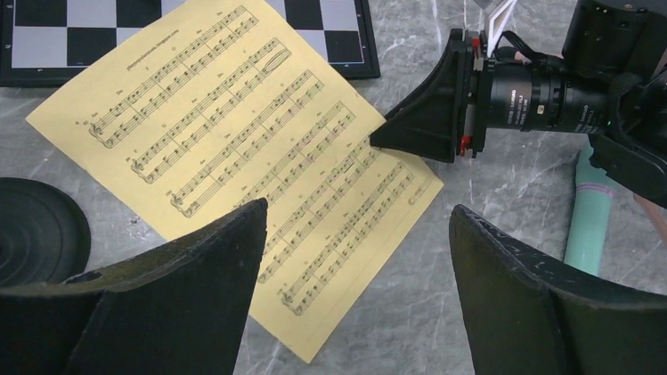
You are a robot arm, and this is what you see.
The correct sideways move for the gripper to avoid the board near <76, 10> is to the right.
Vertical direction of the board near <76, 10> from the yellow sheet music in the frame: up
Which way the yellow sheet music moves to reach the board near <76, 10>, left or right in the image: left.
Horizontal side of the green tube where the fingertips appear: left
In image terms, the vertical direction the yellow sheet music must move to reach the green tube is down.
